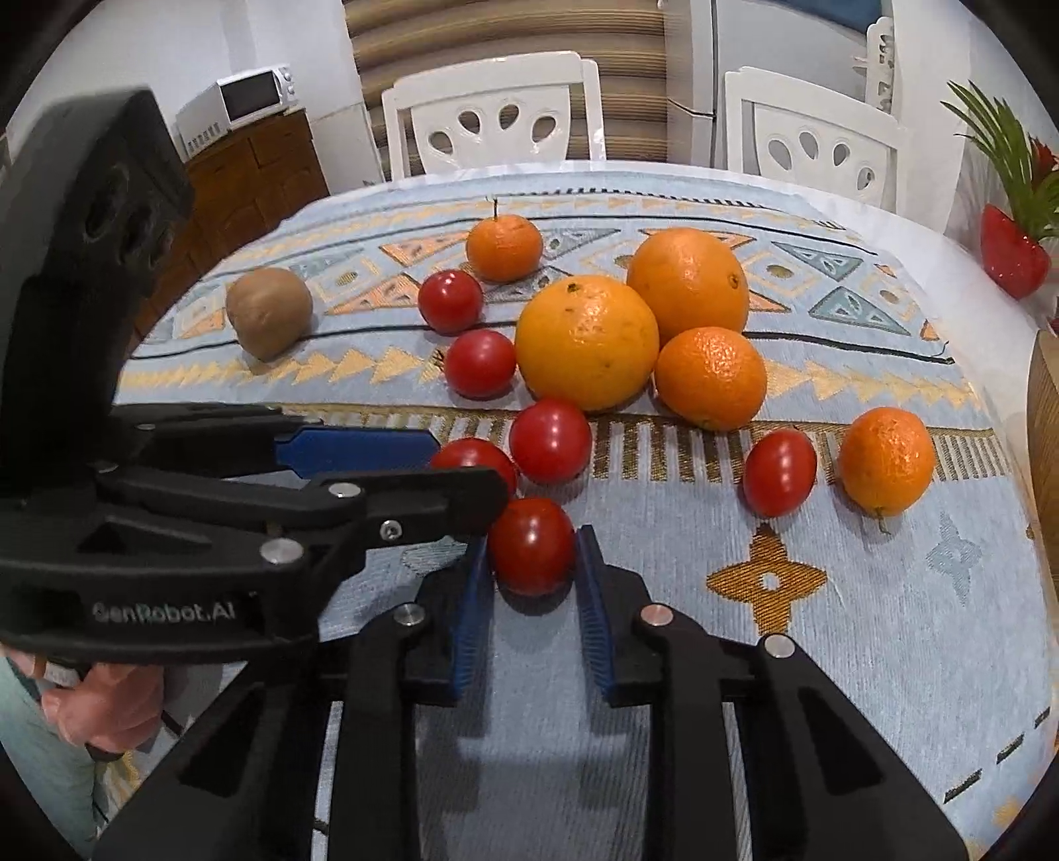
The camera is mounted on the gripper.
If the camera were level and pointing due north, would the brown kiwi be toward the east or west?
A: west
B: east
Answer:
A
If you cropped rows off the top of the photo one at a time, which of the mandarin near x=711, y=375 or the tomato near x=531, y=539 would disappear first?
A: the tomato
B: the mandarin
Answer:
B
Which side should I shove the brown kiwi from, right or left, so it slides out of the frame across the more distant side edge?
A: right
B: left
Answer:
B
Suppose this picture is shown in an ordinary, unmirrored preview. Does the tomato near x=531, y=539 appear on the left or right side of the mandarin near x=711, y=375?
A: left
B: right
Answer:
A
If the items were listed from top to bottom as they appear in the image, would the tomato near x=531, y=539 come after the brown kiwi?
A: yes
B: no
Answer:
A
To push the mandarin near x=711, y=375 toward the tomato near x=531, y=539, which side of the mandarin near x=711, y=375 does my hand go on, left or right, from the camera's view?
A: right
B: left
Answer:
A
